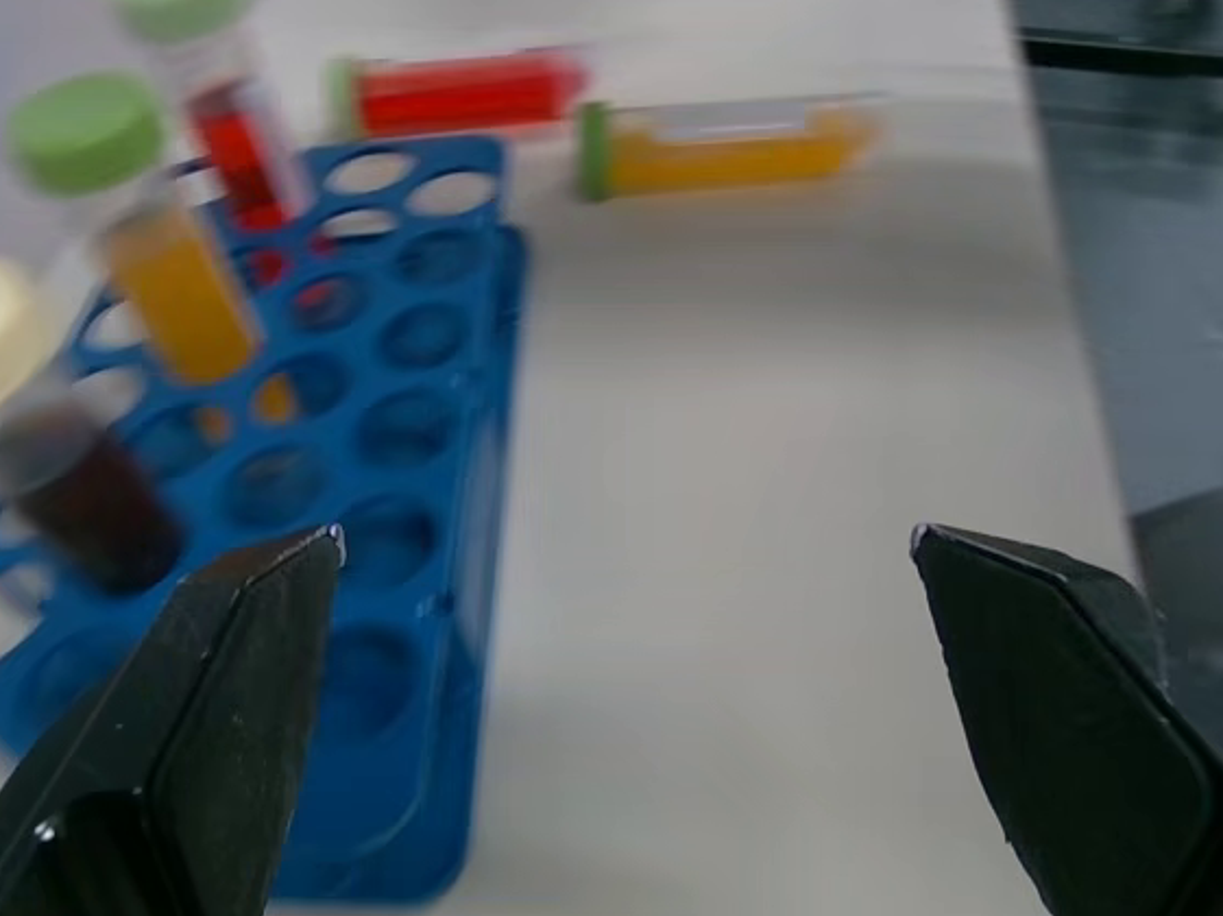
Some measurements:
I'd like to know the width of the yellow test tube seen at <766, 140>.
A) 0.008 m
B) 0.016 m
C) 0.031 m
D) 0.004 m
Answer:
C
What width must the gripper clear to close on the green cap seen at <83, 136>?
A) 0.018 m
B) 0.035 m
C) 0.066 m
D) 0.010 m
Answer:
B
Give me a length estimate for the yellow test tube seen at <766, 140>.
A) 0.219 m
B) 0.111 m
Answer:
B
How far apart, point to point, are the green cap seen at <83, 136> and the yellow test tube seen at <766, 140>?
A) 0.859 m
B) 1.639 m
C) 0.236 m
D) 0.450 m
Answer:
C
